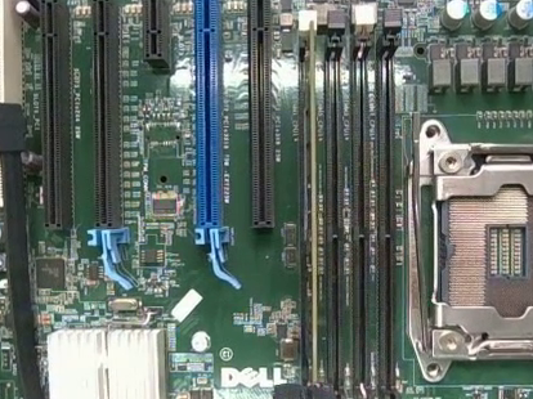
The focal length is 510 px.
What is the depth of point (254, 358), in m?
0.204
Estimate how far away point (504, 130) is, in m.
0.198
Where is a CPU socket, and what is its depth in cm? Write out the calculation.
Pixel: (511, 291)
Edge pixels: (507, 145), (509, 358)
Span in pixels = sqrt((509 - 507)^2 + (358 - 145)^2) = 213 px
Real span ≈ 8.3 cm
Depth = focal length * real span / span in pixels = 510 * 8.3 / 213 = 19.9 cm
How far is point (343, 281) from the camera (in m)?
0.199
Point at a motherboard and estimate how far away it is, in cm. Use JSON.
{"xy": [397, 207], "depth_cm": 19.9}
